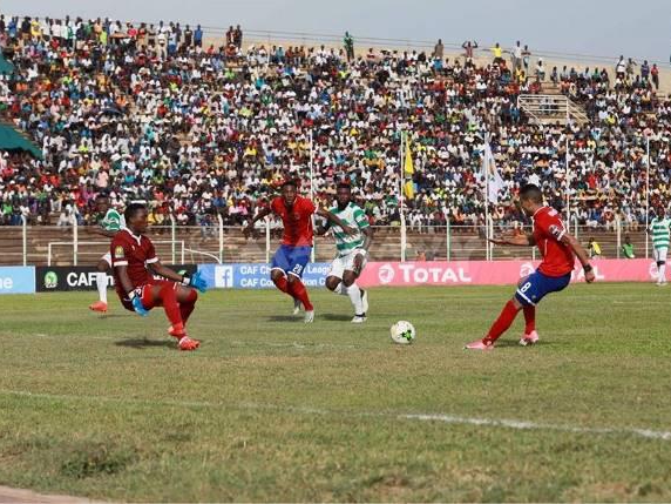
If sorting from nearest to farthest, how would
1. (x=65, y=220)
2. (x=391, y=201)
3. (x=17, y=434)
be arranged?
(x=17, y=434) → (x=65, y=220) → (x=391, y=201)

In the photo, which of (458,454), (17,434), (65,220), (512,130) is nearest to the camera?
(458,454)

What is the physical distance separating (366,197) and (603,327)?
115ft

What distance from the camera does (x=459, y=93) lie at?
220 feet

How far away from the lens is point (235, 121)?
58969 mm

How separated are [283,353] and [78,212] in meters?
33.3

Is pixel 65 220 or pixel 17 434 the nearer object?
pixel 17 434

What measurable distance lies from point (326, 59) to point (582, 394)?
56.5 metres

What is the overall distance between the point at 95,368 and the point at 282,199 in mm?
9118

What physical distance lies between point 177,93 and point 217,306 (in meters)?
29.2

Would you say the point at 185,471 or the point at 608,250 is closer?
the point at 185,471

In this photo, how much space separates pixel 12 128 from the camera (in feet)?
174

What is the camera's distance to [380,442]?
8977mm

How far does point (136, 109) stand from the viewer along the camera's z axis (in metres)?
57.5

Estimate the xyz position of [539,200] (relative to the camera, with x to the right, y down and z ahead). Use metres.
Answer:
(2.43, -0.62, 16.44)

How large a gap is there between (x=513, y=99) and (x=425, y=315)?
147ft

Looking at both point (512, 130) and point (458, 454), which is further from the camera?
point (512, 130)

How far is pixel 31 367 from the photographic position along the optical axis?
14.9 m

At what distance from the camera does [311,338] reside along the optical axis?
18.5 meters

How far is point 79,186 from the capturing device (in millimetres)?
50219

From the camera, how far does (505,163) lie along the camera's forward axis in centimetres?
6200

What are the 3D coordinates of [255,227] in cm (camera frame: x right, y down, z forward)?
(-280, -86, 4794)

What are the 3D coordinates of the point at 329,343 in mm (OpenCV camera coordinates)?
(-82, 1159, 17437)
